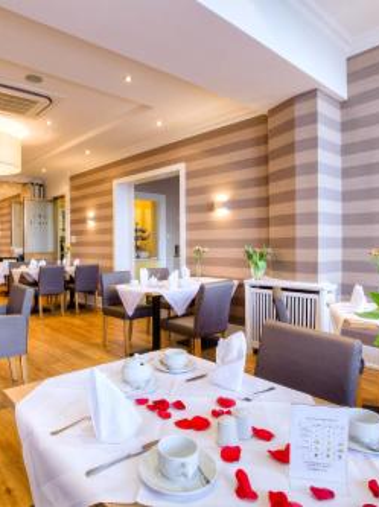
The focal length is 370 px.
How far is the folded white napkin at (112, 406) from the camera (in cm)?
99.5
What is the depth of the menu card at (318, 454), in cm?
81.6
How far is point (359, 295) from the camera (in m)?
2.652
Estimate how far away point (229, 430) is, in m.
0.947
